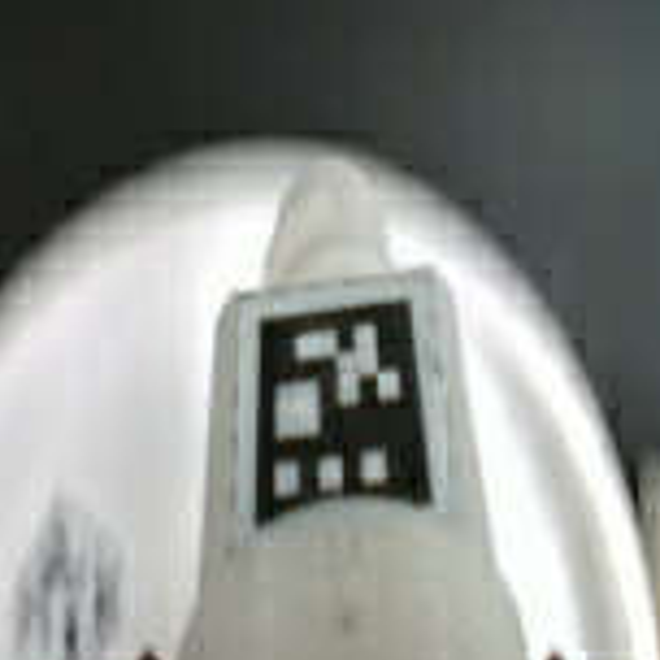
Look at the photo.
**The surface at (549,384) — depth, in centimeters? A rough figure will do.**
roughly 18 cm

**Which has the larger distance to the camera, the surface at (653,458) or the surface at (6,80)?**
the surface at (653,458)

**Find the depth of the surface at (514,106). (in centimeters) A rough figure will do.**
roughly 19 cm

